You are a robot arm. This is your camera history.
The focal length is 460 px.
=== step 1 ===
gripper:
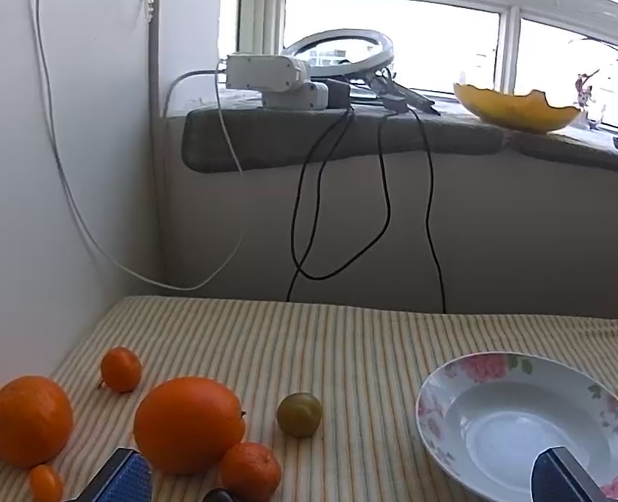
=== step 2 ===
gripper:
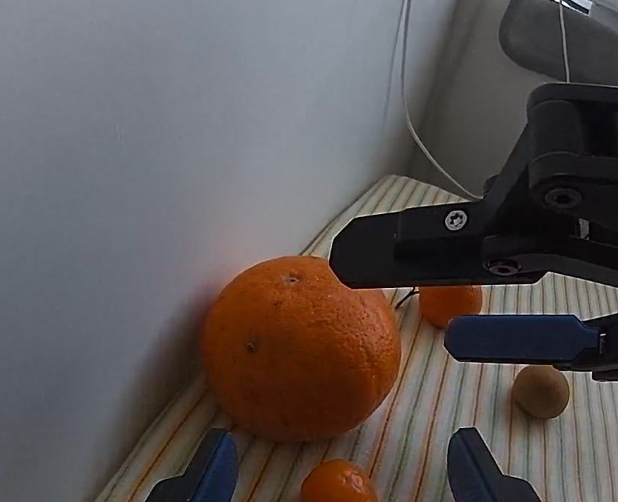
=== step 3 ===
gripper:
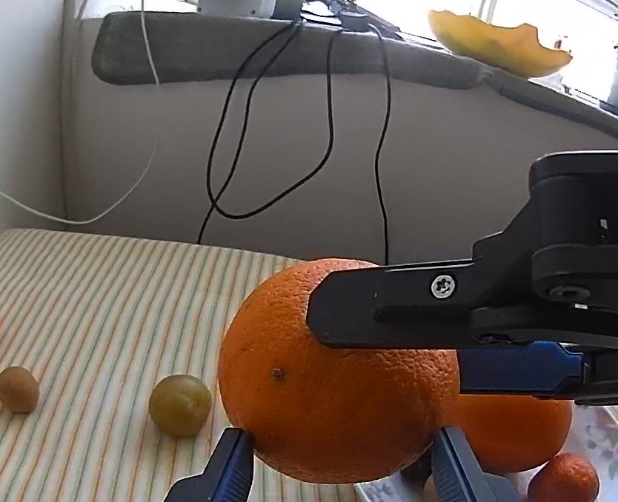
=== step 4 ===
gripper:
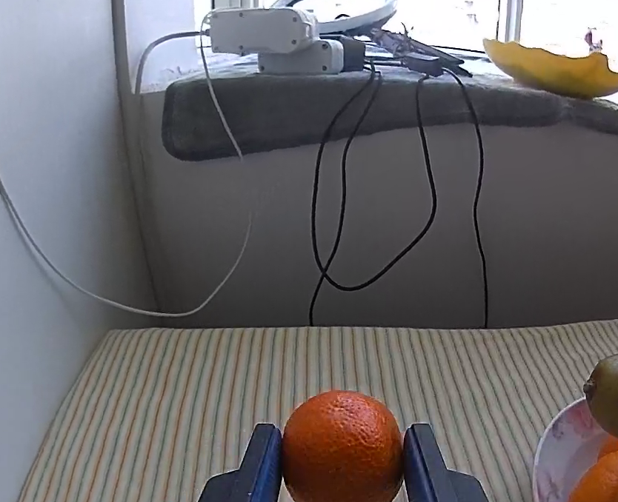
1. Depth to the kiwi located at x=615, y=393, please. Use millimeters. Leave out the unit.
123
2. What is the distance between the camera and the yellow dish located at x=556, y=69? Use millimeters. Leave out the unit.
425
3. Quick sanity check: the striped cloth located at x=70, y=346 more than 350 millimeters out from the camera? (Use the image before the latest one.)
no
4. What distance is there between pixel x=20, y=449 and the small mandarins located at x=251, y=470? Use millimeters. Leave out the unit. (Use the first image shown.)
171
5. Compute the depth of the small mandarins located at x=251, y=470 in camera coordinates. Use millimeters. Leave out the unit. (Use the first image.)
248
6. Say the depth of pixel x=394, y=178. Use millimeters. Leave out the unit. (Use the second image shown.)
363
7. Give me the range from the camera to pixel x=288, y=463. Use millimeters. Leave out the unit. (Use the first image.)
290
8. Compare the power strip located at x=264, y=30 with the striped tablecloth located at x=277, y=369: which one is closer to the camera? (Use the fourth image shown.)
striped tablecloth
